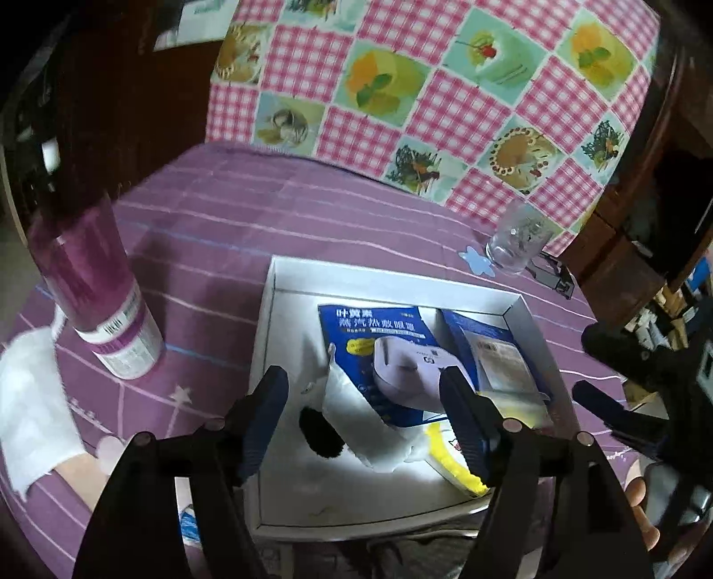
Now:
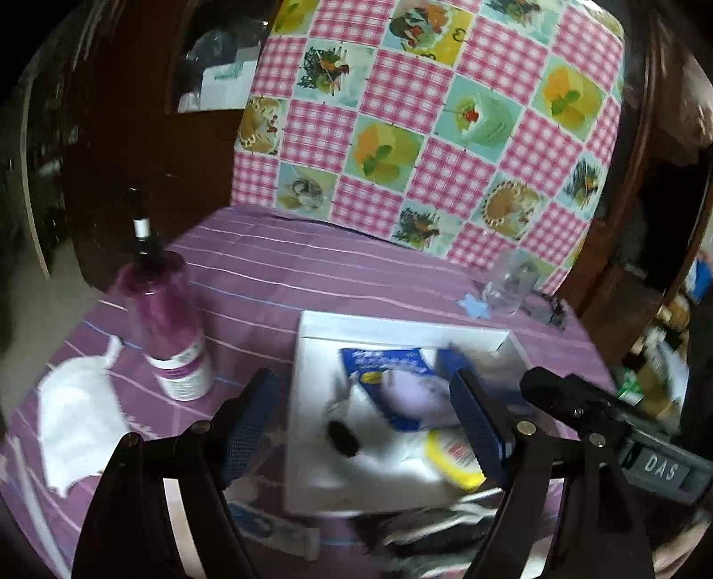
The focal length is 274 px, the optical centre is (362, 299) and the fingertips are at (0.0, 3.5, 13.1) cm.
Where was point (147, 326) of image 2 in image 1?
[62, 287]
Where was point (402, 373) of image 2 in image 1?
[399, 343]
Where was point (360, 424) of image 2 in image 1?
[343, 413]
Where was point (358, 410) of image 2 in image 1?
[341, 393]
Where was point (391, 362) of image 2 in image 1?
[382, 326]
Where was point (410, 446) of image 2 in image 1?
[410, 446]
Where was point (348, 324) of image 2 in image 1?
[330, 274]
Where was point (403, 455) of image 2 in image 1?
[400, 456]
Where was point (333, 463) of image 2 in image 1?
[307, 461]
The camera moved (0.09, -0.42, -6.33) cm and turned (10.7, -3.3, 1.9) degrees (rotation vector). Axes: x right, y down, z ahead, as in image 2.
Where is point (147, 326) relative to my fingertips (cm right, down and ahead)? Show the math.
Same point in image 1: (62, 287)
Lens distortion: too large to triangulate
Depth ≈ 14.2 cm
Right of the camera ≈ -14.5 cm
Down from the camera ≈ 1.8 cm
From the fingertips = (right, down, depth) - fingertips = (-14.5, 1.8, 14.2) - (0.0, 3.5, 13.1) = (-14.5, -1.7, 1.1) cm
Between the fingers? no
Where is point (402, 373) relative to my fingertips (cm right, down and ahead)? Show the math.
Same point in image 1: (399, 343)
Lens distortion: too large to triangulate
Depth ≈ 21.7 cm
Right of the camera ≈ 3.3 cm
Down from the camera ≈ 6.1 cm
From the fingertips = (right, down, depth) - fingertips = (3.3, 6.1, 21.7) - (0.0, 3.5, 13.1) = (3.3, 2.6, 8.6) cm
Between the fingers? no
